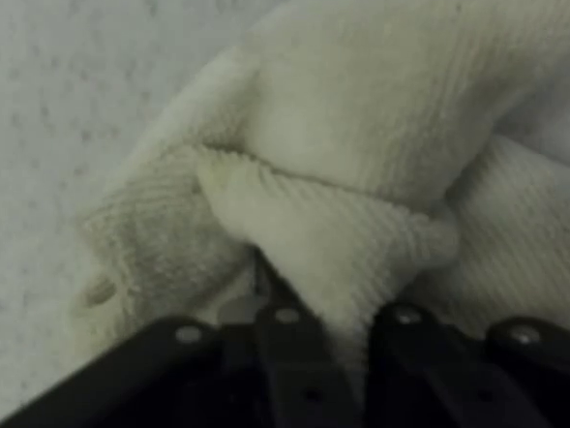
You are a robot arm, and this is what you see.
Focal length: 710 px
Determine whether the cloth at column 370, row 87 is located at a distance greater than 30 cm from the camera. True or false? false
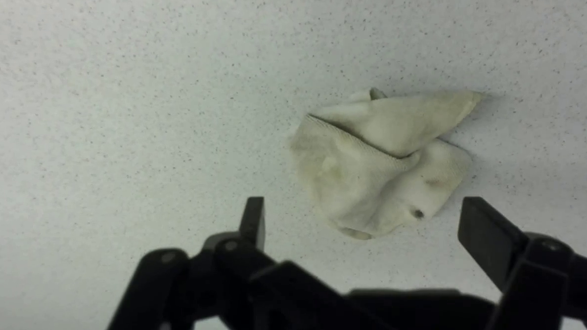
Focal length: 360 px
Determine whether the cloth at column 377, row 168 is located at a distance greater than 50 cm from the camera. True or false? false
